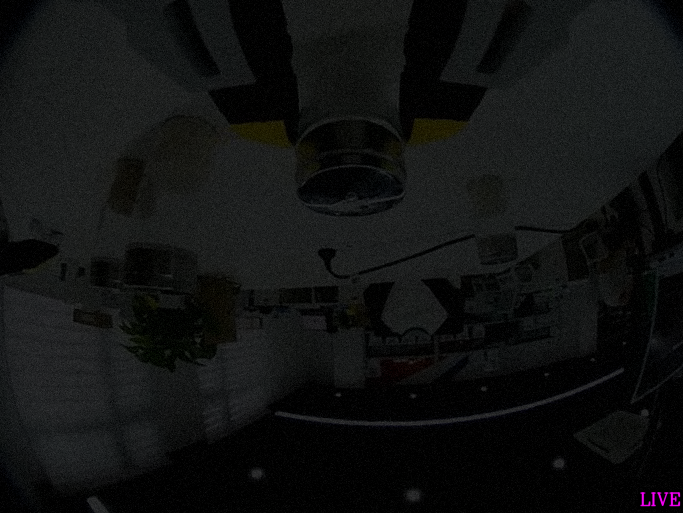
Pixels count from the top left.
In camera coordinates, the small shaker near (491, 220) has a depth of 8.6in.
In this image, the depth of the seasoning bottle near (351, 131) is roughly 3.2in.
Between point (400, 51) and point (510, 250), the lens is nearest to point (400, 51).
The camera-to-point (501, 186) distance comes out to 8.7in.
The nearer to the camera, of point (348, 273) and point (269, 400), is point (348, 273).
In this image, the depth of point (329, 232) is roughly 15.9in.
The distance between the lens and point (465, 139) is 6.9in.
